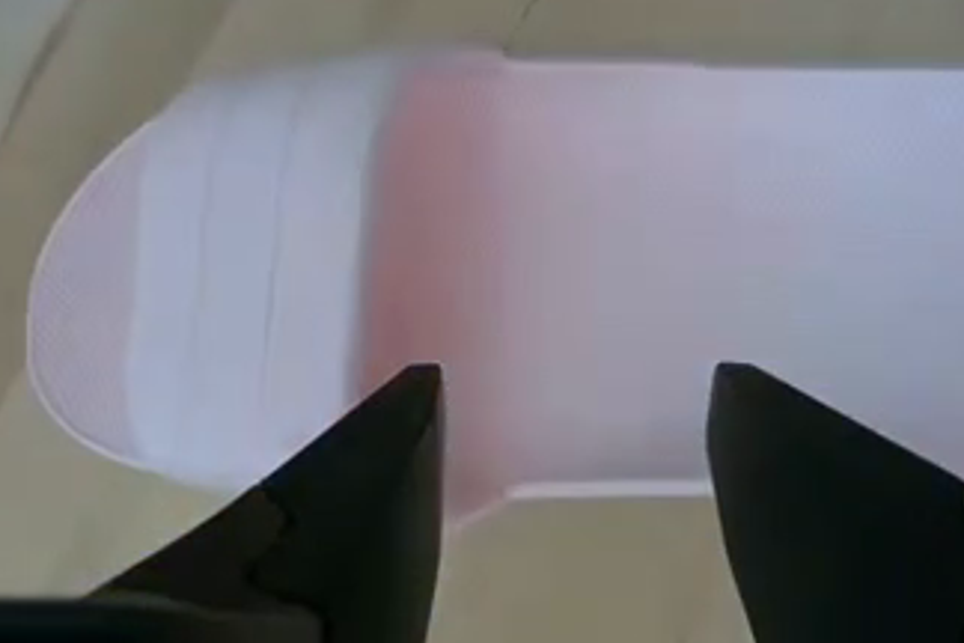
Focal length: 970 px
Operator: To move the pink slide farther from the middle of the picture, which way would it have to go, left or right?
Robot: right
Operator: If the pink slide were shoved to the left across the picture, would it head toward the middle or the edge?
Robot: the middle
